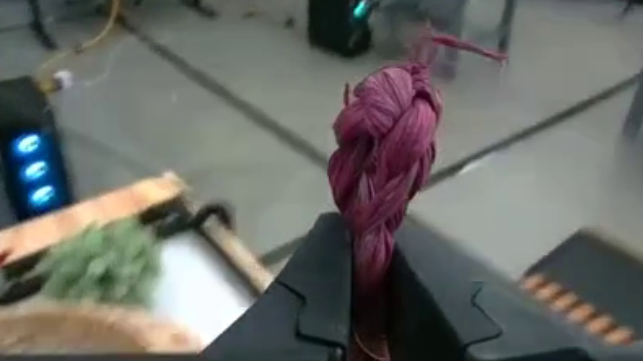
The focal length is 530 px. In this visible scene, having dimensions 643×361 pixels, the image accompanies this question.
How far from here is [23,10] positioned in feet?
16.270

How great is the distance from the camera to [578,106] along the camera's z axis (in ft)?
10.983

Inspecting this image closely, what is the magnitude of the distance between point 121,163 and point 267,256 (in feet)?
3.914

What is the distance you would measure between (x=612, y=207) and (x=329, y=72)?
2241 mm

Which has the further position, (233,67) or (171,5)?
(171,5)

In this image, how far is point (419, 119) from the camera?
0.307 ft

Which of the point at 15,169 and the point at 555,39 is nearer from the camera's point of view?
the point at 15,169

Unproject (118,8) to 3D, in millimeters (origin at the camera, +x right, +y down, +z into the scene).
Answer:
(-2025, -1711, 5177)

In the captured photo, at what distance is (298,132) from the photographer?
3.187 meters

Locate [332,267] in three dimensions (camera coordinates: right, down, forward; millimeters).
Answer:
(2, 13, 80)

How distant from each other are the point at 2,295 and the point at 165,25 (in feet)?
15.487

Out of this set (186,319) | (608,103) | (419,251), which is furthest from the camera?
(608,103)

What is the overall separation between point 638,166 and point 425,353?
10.206 feet

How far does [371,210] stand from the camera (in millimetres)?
94

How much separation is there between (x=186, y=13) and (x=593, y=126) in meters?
3.925

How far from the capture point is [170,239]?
2.902ft

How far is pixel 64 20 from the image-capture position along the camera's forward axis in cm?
506.6

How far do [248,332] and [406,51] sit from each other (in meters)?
4.317

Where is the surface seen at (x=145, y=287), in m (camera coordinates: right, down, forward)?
(-0.221, 0.133, 0.669)

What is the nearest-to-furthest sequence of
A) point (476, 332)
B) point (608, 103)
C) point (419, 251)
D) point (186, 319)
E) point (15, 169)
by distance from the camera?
1. point (476, 332)
2. point (419, 251)
3. point (186, 319)
4. point (15, 169)
5. point (608, 103)

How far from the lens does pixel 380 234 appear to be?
0.093 metres

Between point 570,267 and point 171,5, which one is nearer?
point 570,267

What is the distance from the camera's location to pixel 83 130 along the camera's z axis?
10.639 feet
